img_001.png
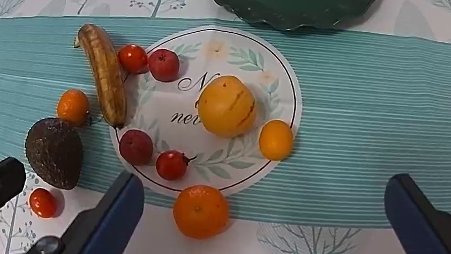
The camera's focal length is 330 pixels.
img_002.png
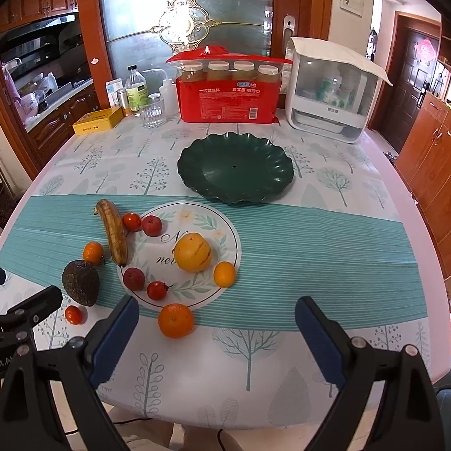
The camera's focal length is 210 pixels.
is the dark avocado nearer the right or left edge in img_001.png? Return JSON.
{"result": "left"}
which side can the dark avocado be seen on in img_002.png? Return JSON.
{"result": "left"}
